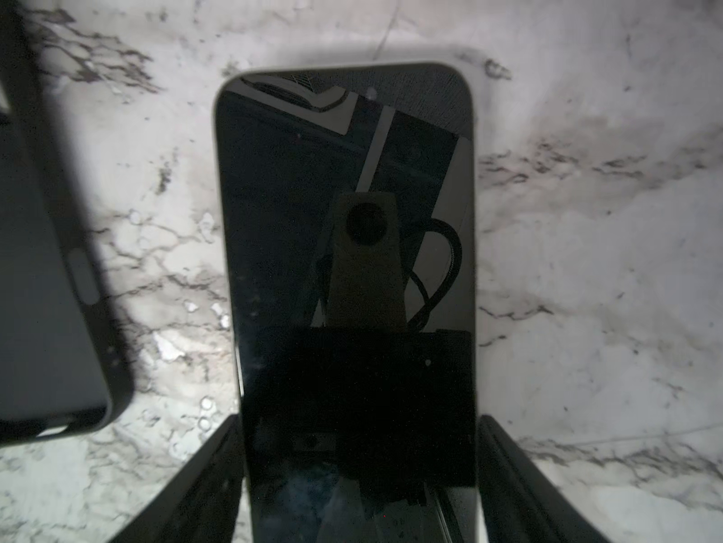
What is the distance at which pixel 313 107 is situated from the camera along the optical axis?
0.080 m

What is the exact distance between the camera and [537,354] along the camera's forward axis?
105 mm

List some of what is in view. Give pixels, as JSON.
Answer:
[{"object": "phone", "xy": [345, 188]}]

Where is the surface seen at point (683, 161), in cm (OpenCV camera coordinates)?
(10.0, -3.2, 9.2)

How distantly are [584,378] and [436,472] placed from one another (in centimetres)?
6.0

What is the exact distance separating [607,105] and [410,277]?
8.0 cm

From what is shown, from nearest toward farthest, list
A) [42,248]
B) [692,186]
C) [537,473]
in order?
[537,473] < [692,186] < [42,248]

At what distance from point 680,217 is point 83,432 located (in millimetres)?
221

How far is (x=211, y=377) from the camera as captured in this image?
11.6 cm

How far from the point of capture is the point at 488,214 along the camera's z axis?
99 mm

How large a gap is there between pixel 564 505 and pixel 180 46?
6.16 inches

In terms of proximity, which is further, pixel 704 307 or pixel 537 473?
pixel 704 307

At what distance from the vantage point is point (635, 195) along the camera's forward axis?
0.095m

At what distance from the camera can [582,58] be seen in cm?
9.0

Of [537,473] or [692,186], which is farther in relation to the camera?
[692,186]

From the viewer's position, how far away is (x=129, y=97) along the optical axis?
0.103 metres

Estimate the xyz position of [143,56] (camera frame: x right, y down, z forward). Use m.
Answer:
(-0.074, -0.068, 0.100)

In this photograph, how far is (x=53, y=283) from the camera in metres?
0.116
